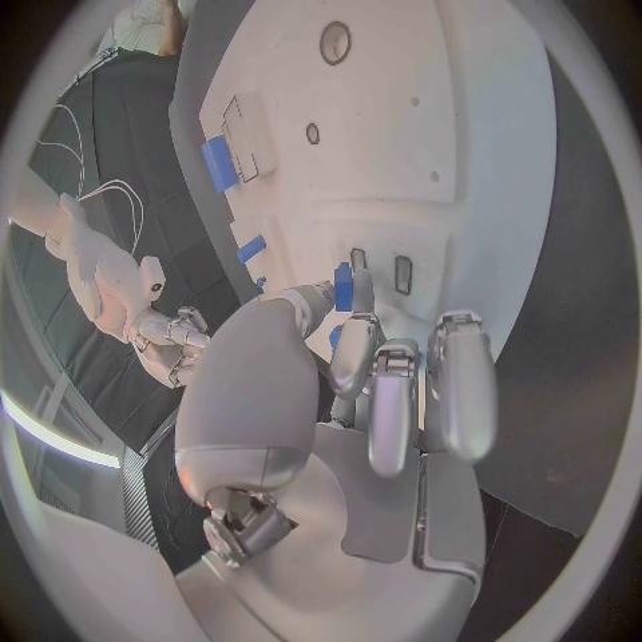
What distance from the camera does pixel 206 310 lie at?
1.059m

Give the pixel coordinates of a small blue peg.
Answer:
[343, 285]

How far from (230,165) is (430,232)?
242 mm

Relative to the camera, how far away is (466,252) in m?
0.080

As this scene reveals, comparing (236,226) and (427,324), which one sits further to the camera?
(236,226)

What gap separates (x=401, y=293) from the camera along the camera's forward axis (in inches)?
4.83

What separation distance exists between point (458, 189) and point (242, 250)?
217 millimetres

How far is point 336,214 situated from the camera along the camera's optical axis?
13.1 centimetres

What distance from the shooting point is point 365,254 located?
129mm

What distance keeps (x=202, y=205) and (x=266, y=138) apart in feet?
1.466

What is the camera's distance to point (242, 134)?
0.415 feet

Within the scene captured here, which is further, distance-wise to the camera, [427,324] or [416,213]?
[427,324]

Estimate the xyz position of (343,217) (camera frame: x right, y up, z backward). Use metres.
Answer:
(0.015, 0.065, -0.128)

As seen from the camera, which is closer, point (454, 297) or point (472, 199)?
point (472, 199)

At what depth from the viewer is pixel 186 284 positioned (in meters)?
0.887

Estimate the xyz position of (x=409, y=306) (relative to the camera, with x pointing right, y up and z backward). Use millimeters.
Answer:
(64, 10, -124)

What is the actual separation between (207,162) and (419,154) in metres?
0.251

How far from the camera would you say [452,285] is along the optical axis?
0.318ft
